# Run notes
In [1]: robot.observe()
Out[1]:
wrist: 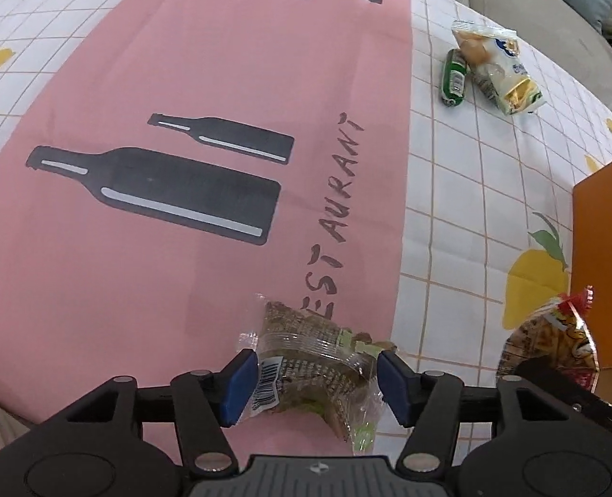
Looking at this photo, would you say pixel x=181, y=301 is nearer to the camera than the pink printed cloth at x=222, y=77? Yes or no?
yes

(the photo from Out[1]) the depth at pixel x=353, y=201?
22.1 centimetres.

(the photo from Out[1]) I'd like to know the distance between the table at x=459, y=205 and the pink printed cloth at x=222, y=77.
I'd say 19.7 centimetres.

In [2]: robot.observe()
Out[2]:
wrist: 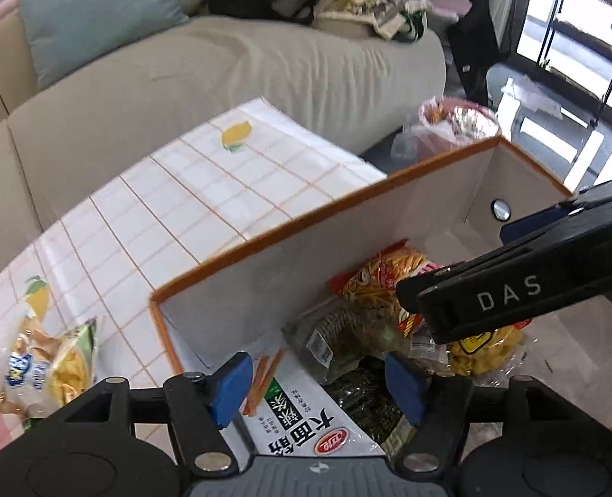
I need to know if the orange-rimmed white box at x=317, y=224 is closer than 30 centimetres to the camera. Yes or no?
yes

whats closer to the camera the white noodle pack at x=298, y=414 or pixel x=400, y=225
That would be the white noodle pack at x=298, y=414.

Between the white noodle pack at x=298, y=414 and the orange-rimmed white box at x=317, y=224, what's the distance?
11.4 centimetres

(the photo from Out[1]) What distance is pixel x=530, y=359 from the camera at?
Approximately 13.7 centimetres.

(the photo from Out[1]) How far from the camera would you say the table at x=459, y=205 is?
The camera is 24.2 centimetres from the table at x=459, y=205.

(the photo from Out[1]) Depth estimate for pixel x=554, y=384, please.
Pixel x=554, y=384 sits about 11.6 centimetres away.

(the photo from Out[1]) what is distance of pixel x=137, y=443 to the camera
Somewhere near 5.9 centimetres.

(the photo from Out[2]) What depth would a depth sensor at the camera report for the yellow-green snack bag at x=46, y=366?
Approximately 20.5 centimetres.

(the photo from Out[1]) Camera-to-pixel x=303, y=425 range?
The camera is 17.0 centimetres from pixel x=303, y=425.

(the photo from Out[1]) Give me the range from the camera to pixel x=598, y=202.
Maybe 24.8 centimetres.

